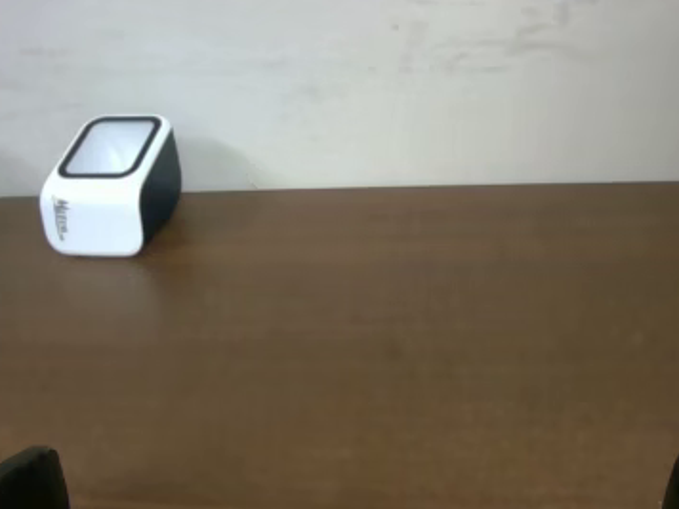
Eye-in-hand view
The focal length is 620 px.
Of pixel x=388, y=193 and pixel x=349, y=305, the camera is closer to pixel x=349, y=305.
When pixel x=81, y=111 and pixel x=411, y=235 are compared by camera distance, the farther is pixel x=81, y=111.
Of the pair pixel x=475, y=33 and pixel x=538, y=298, the one farther out is pixel x=475, y=33.
The range from the camera to pixel x=212, y=214 is 606 mm.
A string stretched from pixel x=212, y=214 to pixel x=411, y=235 would measure 198 mm.
